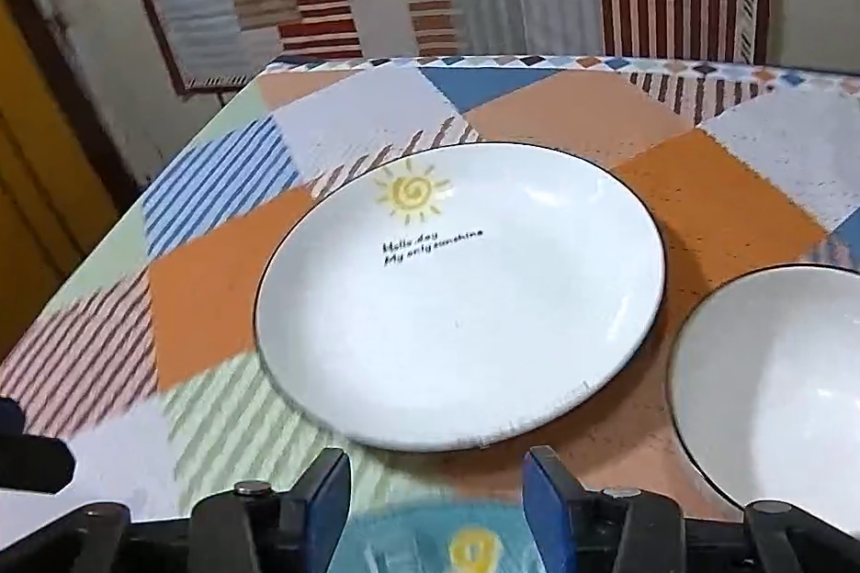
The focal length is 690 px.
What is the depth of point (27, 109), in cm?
54.9
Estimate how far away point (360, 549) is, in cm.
23.8
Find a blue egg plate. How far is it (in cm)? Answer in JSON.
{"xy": [470, 561], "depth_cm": 23.3}
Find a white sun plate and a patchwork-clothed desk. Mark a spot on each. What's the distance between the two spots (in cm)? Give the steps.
White sun plate: pixel (461, 308), depth ~ 34.3 cm
Patchwork-clothed desk: pixel (746, 217), depth ~ 35.2 cm
Offset in the image plane ~ 16.8 cm
Depth offset = 35.2 - 34.3 = 0.9 cm
Total distance = sqrt(offset in the image plane**2 + depth offset**2) = sqrt(16.8**2 + 0.9**2) = 16.8 cm
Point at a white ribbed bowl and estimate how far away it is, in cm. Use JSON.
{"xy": [824, 400], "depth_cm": 24.6}
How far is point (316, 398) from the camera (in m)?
0.303
